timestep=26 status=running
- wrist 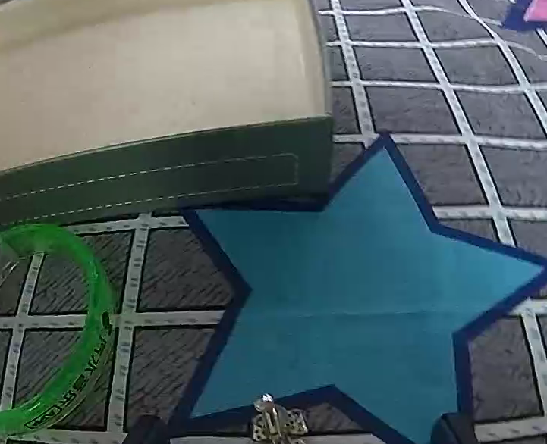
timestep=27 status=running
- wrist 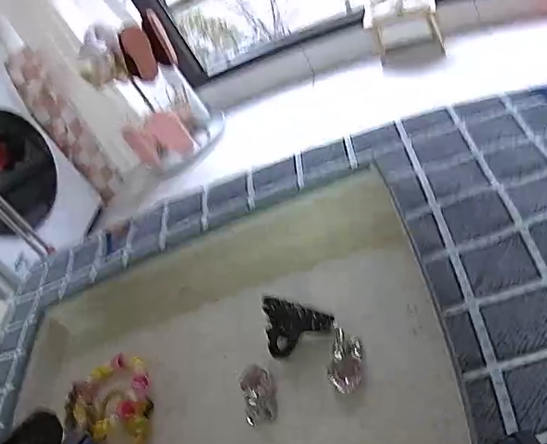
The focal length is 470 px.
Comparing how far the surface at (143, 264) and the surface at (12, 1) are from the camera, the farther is the surface at (12, 1).
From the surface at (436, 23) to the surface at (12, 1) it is 169.3 centimeters.
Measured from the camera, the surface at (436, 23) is 158.6 centimeters away.
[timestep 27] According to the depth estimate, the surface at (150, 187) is 184.2 centimeters from the camera.
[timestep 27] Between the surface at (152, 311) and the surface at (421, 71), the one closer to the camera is the surface at (152, 311).
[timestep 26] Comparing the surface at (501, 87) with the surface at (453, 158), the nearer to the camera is the surface at (453, 158).
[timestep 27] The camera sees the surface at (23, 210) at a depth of 151.2 centimeters.
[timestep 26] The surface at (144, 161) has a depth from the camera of 14.7 centimeters.
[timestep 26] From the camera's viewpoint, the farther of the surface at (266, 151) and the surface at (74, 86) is the surface at (74, 86).
